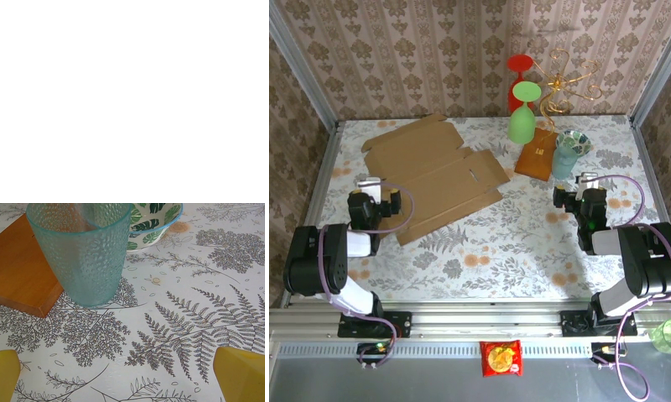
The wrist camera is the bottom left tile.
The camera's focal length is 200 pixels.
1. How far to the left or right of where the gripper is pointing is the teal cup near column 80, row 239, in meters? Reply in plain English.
The lateral move that lines the hand up with the teal cup near column 80, row 239 is 0.022 m to the left.
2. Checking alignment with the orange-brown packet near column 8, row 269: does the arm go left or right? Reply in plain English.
To grasp the orange-brown packet near column 8, row 269, the jaws have to slide left.
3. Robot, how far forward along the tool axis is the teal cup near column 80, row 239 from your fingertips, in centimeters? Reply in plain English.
The along-axis distance from the fingertips to the teal cup near column 80, row 239 works out to 5.4 cm.
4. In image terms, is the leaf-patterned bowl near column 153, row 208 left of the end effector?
No
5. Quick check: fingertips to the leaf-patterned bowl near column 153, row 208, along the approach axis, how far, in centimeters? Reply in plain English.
In the gripper's forward direction, the gap from the tips to the leaf-patterned bowl near column 153, row 208 measures 21.8 cm.
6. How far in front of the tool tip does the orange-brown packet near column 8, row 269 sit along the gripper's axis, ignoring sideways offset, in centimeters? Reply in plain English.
The fingertips would draw level with the orange-brown packet near column 8, row 269 after a forward move of 13.2 cm.
